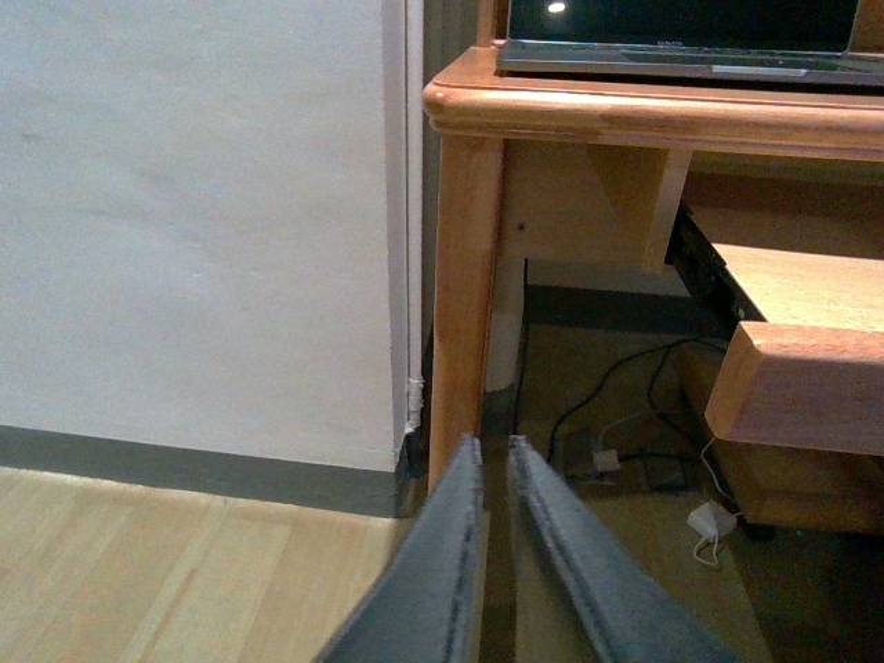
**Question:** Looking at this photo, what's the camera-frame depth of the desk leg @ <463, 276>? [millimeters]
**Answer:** Approximately 373 millimetres

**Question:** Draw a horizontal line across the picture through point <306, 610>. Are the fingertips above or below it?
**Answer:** Above

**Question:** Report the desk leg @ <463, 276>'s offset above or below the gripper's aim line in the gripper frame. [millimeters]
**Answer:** 81 millimetres down

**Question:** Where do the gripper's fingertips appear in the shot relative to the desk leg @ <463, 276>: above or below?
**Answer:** Below

